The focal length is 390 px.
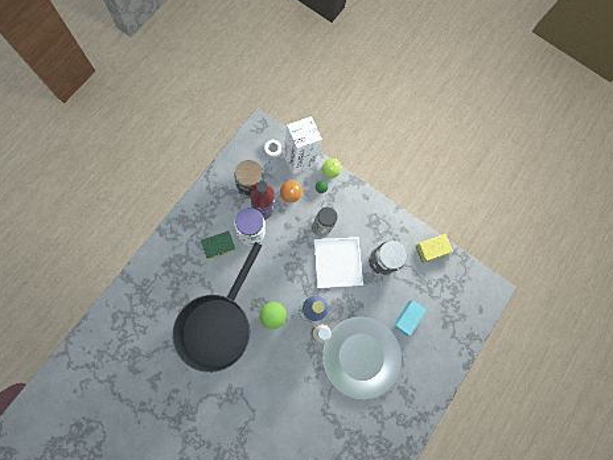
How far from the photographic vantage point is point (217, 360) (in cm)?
109.1

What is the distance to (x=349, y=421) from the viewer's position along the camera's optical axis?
3.579 ft

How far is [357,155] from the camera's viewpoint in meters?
2.309

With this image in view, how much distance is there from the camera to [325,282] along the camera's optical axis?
1182mm

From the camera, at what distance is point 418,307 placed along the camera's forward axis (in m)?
1.159

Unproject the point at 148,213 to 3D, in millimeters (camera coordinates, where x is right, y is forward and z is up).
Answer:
(-850, 2094, 89)

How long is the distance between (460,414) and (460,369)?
3.445ft

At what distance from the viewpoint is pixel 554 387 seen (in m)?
2.088

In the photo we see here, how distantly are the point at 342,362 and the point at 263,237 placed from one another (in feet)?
1.434

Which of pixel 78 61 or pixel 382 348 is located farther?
pixel 78 61

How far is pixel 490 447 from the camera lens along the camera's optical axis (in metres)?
1.975

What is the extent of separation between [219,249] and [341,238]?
369mm

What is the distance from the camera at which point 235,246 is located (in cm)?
118.4

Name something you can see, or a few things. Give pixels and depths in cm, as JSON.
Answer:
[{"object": "block", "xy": [408, 317], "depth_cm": 114.8}, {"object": "sponge", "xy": [433, 247], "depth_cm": 121.3}, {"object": "pot", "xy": [214, 327], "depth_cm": 111.3}, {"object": "jar", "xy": [247, 177], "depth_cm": 112.7}]

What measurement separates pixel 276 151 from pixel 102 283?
1307mm

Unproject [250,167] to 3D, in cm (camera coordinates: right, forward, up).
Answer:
(-16.2, 113.6, 17.9)

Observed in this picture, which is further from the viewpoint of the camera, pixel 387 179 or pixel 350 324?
pixel 387 179

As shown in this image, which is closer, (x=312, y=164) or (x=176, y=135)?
(x=312, y=164)
